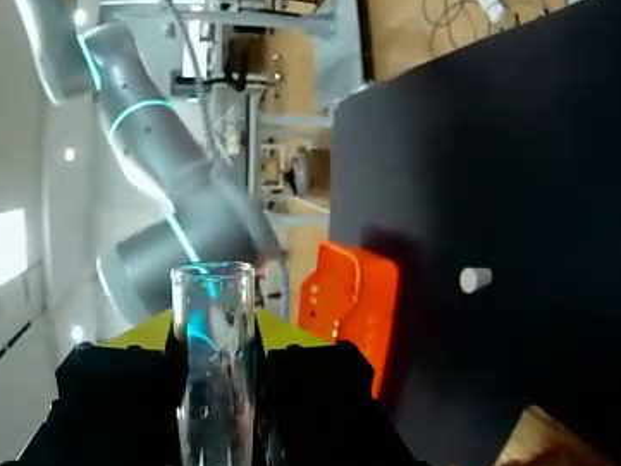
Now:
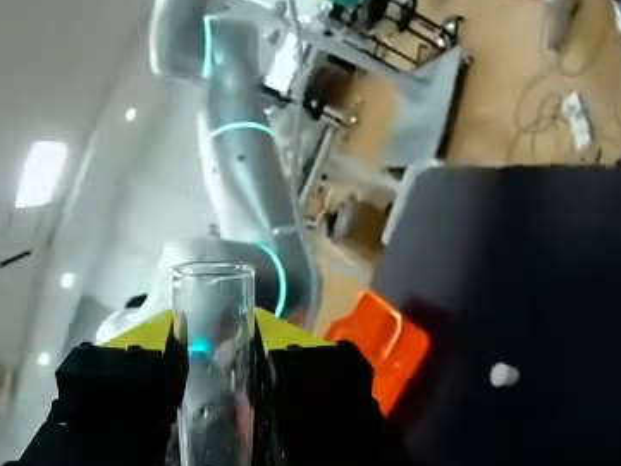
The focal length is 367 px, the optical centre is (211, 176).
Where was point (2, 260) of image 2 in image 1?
[8, 341]
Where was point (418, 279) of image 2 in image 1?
[371, 208]
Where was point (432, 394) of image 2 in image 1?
[420, 318]
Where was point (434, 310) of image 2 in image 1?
[393, 234]
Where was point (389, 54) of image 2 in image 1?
[288, 3]
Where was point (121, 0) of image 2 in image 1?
[19, 51]
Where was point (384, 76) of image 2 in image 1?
[290, 26]
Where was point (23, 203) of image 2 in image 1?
[3, 279]
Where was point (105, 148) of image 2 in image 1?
[59, 196]
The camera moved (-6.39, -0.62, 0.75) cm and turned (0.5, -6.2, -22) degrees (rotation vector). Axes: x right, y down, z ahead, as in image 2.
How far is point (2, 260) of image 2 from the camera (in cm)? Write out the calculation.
Match in image 1: (8, 341)
Lens distortion: too large to triangulate
Depth: about 283.9 cm
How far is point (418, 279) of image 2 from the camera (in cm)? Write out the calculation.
Match in image 1: (371, 208)
Lens distortion: too large to triangulate
Depth: about 47.1 cm
